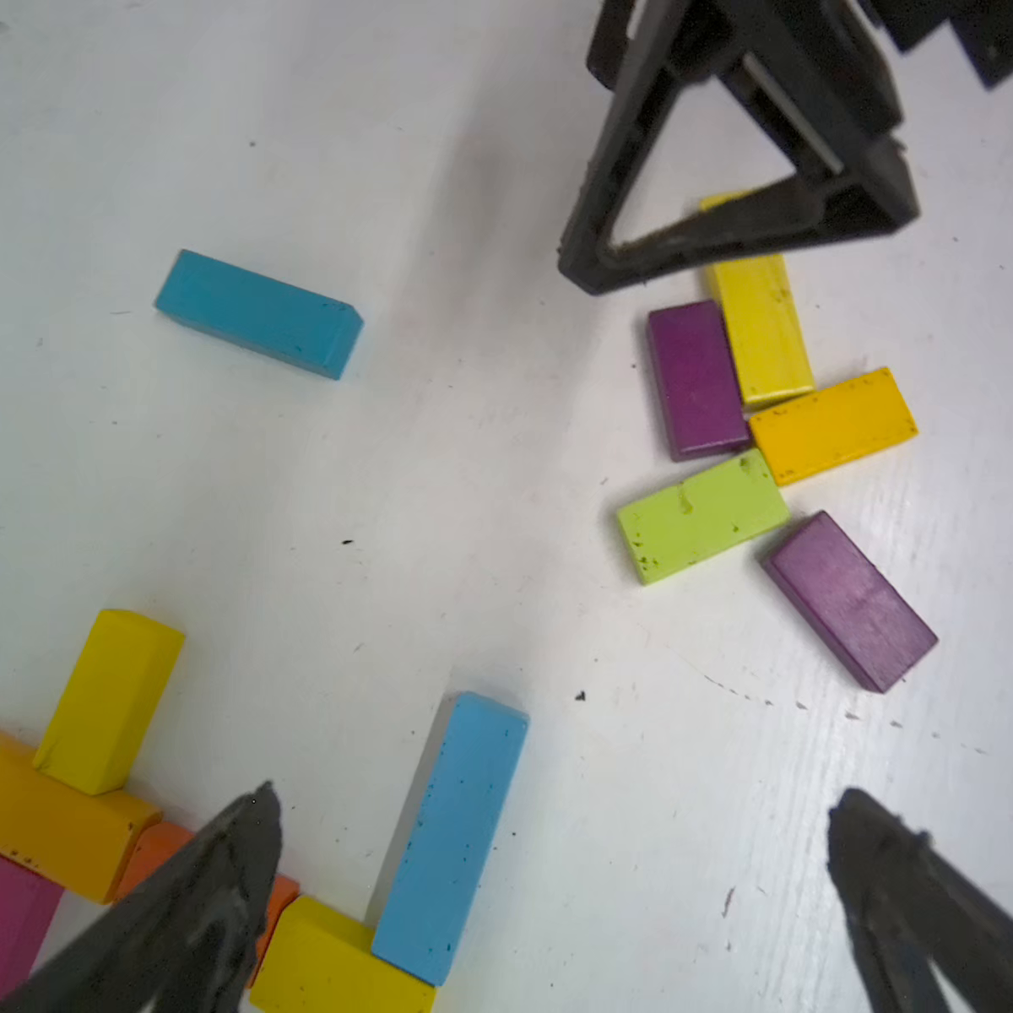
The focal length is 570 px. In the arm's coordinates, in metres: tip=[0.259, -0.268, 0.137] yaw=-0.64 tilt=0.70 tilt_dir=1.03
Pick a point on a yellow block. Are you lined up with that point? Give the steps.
Yellow block: pixel (52, 828)
Spot straight below the gripper: (583, 718)
Error right in the image ≈ -0.200 m
Error up in the image ≈ -0.036 m
Image right, in the arm's axes = (cos(yaw), sin(yaw)) = (cos(-0.64), sin(-0.64)) = (0.802, -0.597)
Image up, in the arm's axes = (-sin(yaw), cos(yaw)) = (0.597, 0.802)
Move = error right × image right + error up × image up = -0.200 × (0.802, -0.597) + (-0.036) × (0.597, 0.802) = (-0.182, 0.091) m
Goal = tip + move = (0.259, -0.268) + (-0.182, 0.091) = (0.077, -0.177) m
Distance to move = √((-0.182)² + 0.091²) = 0.203 m
Lined up (within 0.02 m)? 0.203 ≥ 0.02, so no
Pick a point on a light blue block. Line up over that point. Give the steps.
Light blue block: pixel (244, 307)
Spot straight below the gripper: (583, 718)
Error right in the image ≈ -0.146 m
Error up in the image ≈ 0.163 m
Image right, in the arm's axes = (cos(yaw), sin(yaw)) = (cos(-0.64), sin(-0.64)) = (0.802, -0.597)
Image up, in the arm's axes = (-sin(yaw), cos(yaw)) = (0.597, 0.802)
Move = error right × image right + error up × image up = -0.146 × (0.802, -0.597) + 0.163 × (0.597, 0.802) = (-0.020, 0.218) m
Goal = tip + move = (0.259, -0.268) + (-0.020, 0.218) = (0.239, -0.050) m
Distance to move = √((-0.020)² + 0.218²) = 0.219 m
Lined up before the move (within 0.02 m)? 0.219 ≥ 0.02, so no
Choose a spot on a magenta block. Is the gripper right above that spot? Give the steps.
Magenta block: pixel (824, 571)
Spot straight below the gripper: (583, 718)
Error right in the image ≈ 0.091 m
Error up in the image ≈ 0.050 m
Image right, in the arm's axes = (cos(yaw), sin(yaw)) = (cos(-0.64), sin(-0.64)) = (0.802, -0.597)
Image up, in the arm's axes = (-sin(yaw), cos(yaw)) = (0.597, 0.802)
Move = error right × image right + error up × image up = 0.091 × (0.802, -0.597) + 0.050 × (0.597, 0.802) = (0.103, -0.014) m
Goal = tip + move = (0.259, -0.268) + (0.103, -0.014) = (0.362, -0.282) m
Distance to move = √(0.103² + (-0.014)²) = 0.104 m
Lined up (within 0.02 m)? 0.104 ≥ 0.02, so no
